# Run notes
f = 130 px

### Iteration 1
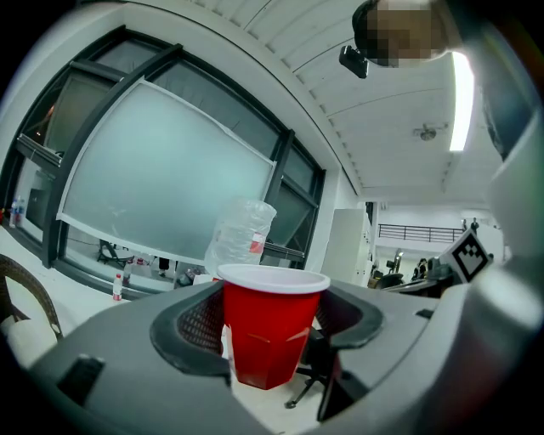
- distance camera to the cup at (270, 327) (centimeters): 6.8
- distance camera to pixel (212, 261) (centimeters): 56.0

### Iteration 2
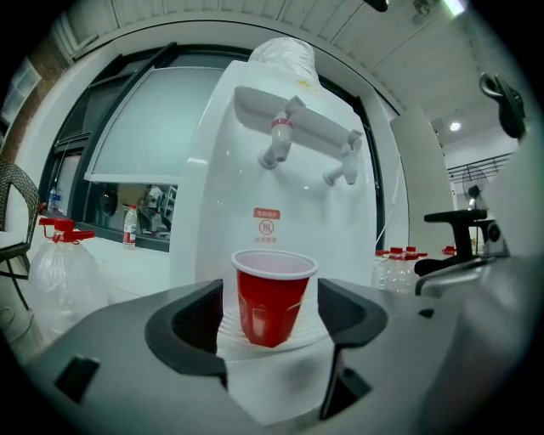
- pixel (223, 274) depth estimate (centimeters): 13.4
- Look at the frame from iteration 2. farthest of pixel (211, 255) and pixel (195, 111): pixel (195, 111)
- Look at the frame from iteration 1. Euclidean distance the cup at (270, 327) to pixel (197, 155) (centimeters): 119.9
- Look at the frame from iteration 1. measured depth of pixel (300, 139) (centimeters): 165.2
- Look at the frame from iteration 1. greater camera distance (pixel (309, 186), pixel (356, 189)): pixel (356, 189)
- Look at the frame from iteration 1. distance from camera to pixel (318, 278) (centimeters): 10.4
